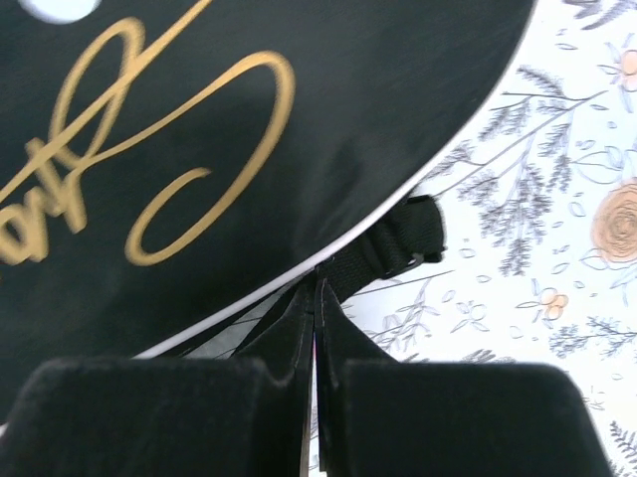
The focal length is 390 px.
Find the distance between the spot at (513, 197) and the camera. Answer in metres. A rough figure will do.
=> 0.17 m
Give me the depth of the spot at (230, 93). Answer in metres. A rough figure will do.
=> 0.13 m
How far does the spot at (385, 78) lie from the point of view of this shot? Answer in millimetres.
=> 140 mm
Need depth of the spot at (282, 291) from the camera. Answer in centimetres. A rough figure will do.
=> 15 cm
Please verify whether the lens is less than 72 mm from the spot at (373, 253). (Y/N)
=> N
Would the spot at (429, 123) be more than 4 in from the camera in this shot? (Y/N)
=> Y
